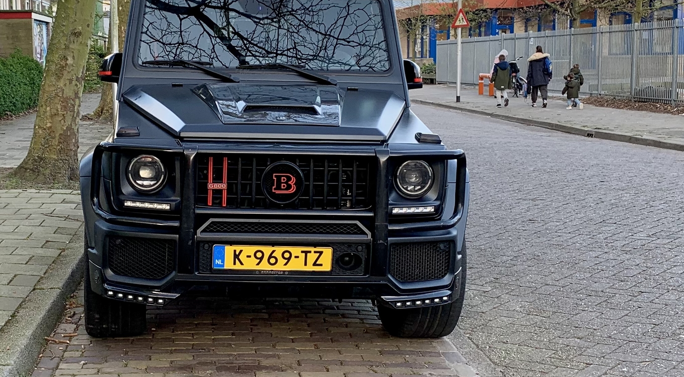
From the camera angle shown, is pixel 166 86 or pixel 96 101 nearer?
pixel 166 86

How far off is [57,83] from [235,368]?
5.88m

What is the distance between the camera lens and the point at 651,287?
628 centimetres

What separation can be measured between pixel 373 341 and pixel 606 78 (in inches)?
1007

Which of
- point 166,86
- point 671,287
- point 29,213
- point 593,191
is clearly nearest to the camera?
point 166,86

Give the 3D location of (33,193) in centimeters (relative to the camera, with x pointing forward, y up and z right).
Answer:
(879, -6, -306)

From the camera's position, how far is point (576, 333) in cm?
529

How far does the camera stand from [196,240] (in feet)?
13.9

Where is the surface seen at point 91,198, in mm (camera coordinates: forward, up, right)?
(4473, -53, -1257)

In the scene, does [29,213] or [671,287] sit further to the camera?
[29,213]

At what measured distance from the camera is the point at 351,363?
15.3 feet

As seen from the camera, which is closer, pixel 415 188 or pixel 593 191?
pixel 415 188

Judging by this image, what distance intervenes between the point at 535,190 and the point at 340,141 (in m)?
6.61

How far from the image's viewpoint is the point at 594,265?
272 inches

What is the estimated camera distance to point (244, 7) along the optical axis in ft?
18.1

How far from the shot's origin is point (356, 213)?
434 centimetres

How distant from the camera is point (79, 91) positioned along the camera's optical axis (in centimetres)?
963

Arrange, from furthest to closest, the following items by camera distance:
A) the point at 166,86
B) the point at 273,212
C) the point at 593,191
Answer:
the point at 593,191, the point at 166,86, the point at 273,212

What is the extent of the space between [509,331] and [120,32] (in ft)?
49.6

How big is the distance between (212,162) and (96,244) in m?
0.74

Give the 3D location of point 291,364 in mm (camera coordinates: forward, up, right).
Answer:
(4609, -878, -260)

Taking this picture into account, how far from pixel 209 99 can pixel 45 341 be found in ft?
5.16

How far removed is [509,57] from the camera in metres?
38.4
